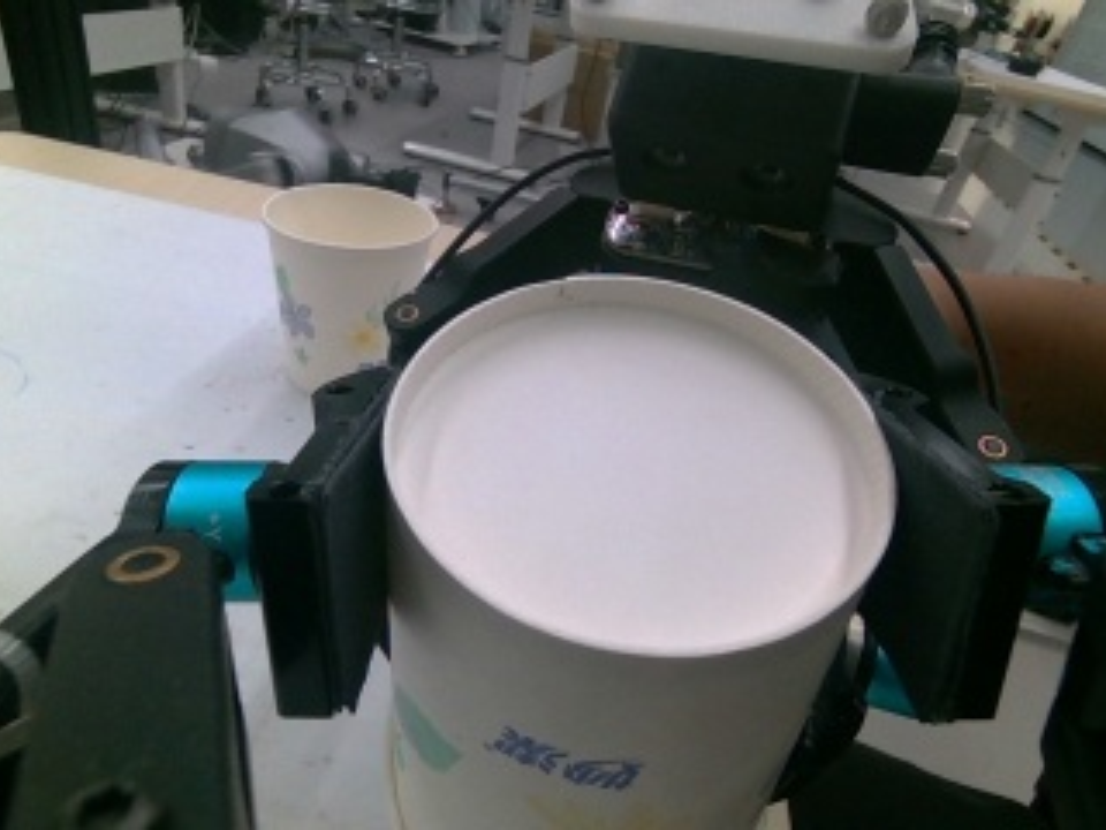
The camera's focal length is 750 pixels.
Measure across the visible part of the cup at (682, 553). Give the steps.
Actual span ≈ 4.7 cm
Edges: (392, 553), (879, 553)
Apparent span = 879 - 392 = 487 px
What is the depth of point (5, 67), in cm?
178.0
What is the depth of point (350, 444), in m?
0.08
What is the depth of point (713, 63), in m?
0.13
